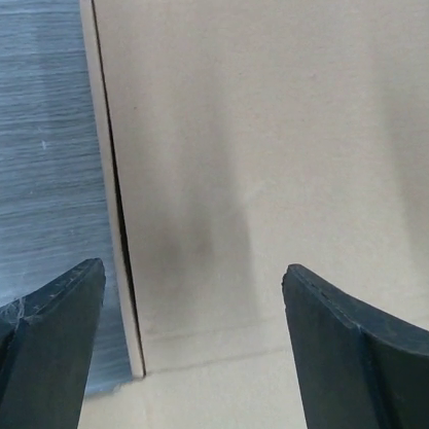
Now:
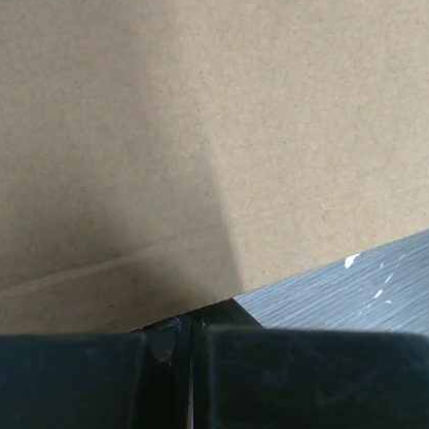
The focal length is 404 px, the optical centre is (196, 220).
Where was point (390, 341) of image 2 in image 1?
on the gripper
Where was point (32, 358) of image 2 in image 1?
on the gripper
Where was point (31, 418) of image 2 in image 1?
on the gripper
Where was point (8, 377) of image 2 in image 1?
on the gripper
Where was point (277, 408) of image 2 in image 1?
on the gripper
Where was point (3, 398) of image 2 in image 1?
on the gripper
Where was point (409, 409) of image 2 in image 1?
on the gripper
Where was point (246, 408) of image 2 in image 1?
on the gripper
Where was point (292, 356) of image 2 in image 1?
on the gripper
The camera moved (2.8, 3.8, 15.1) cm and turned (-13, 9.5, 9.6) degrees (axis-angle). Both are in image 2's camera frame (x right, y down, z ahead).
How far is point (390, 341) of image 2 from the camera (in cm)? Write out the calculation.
In image 1: it moves with the camera, so can't triangulate
Depth ≈ 3.5 cm
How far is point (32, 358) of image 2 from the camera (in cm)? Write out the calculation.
In image 1: it moves with the camera, so can't triangulate
Depth ≈ 3.4 cm
